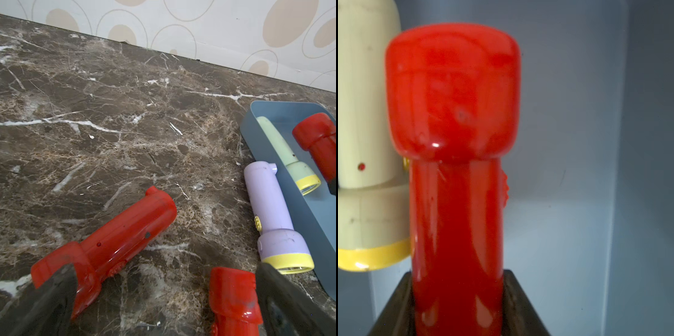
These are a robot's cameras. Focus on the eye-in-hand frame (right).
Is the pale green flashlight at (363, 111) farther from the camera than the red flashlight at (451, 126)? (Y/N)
Y

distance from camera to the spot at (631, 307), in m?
0.144 m

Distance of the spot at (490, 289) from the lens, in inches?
2.7 in

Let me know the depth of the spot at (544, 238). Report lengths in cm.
15.0 cm

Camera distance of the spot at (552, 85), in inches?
5.3 in

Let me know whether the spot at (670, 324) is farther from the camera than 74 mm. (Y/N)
Y

